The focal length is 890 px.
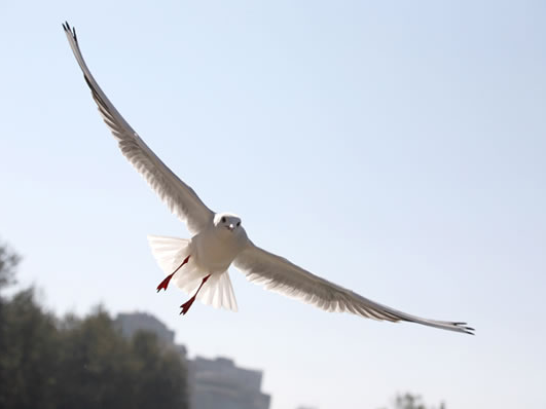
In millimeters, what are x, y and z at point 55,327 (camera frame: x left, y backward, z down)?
(10734, -44081, 6051)

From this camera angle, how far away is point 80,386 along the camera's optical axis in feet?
147

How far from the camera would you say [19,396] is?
3849 cm

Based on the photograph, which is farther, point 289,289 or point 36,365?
point 36,365

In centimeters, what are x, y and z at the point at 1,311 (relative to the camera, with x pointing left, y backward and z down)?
(1160, -3827, 459)

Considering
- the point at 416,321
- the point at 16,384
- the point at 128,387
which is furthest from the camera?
the point at 128,387

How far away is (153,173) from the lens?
10549mm

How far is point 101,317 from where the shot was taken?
49.4 metres

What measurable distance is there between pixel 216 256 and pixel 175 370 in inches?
1758

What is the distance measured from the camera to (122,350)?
49.0 m

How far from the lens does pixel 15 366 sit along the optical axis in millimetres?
37894

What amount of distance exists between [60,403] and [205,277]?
118ft

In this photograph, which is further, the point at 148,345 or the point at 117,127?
the point at 148,345

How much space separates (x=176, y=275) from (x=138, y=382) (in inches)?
1590

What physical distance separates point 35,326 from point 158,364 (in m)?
13.2

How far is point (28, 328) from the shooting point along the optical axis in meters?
39.4

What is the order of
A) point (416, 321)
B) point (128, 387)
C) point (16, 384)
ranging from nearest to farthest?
point (416, 321), point (16, 384), point (128, 387)

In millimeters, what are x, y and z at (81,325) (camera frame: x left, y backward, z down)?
(10239, -47924, 6469)

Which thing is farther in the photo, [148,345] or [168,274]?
[148,345]

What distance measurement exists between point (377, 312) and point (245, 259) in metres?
1.72

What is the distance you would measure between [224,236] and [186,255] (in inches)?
33.1

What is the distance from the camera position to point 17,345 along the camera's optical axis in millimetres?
38394

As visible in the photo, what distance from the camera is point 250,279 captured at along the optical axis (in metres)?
10.8
